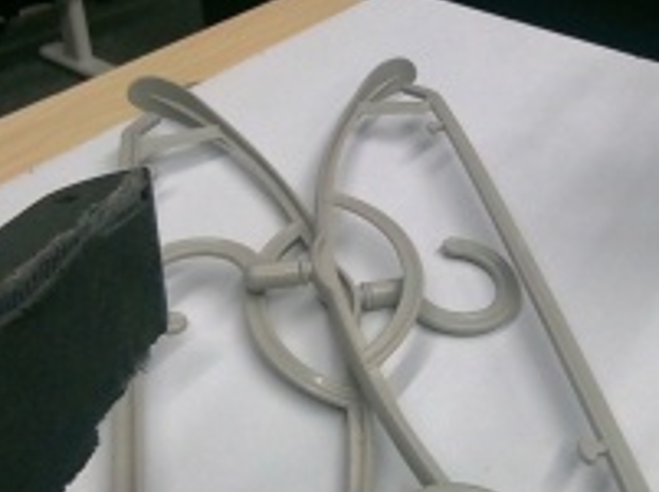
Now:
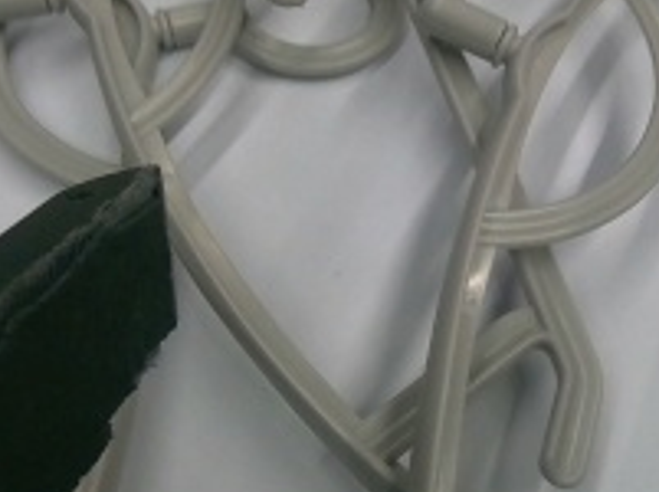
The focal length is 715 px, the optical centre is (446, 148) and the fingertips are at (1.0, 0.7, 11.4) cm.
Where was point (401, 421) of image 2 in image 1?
out of view
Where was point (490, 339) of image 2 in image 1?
out of view
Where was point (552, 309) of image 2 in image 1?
out of view
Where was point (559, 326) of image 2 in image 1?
out of view
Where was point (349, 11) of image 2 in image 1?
[484, 289]
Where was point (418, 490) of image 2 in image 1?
out of view
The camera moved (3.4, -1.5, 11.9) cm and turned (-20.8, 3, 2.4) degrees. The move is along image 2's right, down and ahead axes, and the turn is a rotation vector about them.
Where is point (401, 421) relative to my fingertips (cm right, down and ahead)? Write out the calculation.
In image 1: out of view, so can't triangulate
Depth by eye ≈ 15.5 cm
Right of the camera = (x − centre x) × depth / focal length = (401 − 446) × 15.5 / 715 = -1.0 cm
Down from the camera = (y − centre y) × depth / focal length = (421 − 148) × 15.5 / 715 = 5.9 cm
From the fingertips = (right, down, depth) − fingertips = (-1.0, 5.9, 15.5) − (1.0, 0.7, 11.4) = (-2.0, 5.2, 4.1) cm
Would the fingertips close on that exact spot? no
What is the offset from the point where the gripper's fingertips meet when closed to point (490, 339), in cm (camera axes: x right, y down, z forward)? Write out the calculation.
In image 1: out of view, so can't triangulate
Depth by eye ≈ 17.2 cm
Right of the camera = (x − centre x) × depth / focal length = (490 − 446) × 17.2 / 715 = 1.1 cm
Down from the camera = (y − centre y) × depth / focal length = (339 − 148) × 17.2 / 715 = 4.6 cm
From the fingertips = (right, down, depth) − fingertips = (1.1, 4.6, 17.2) − (1.0, 0.7, 11.4) = (0.1, 3.9, 5.8) cm
Would the fingertips close on that exact spot? no
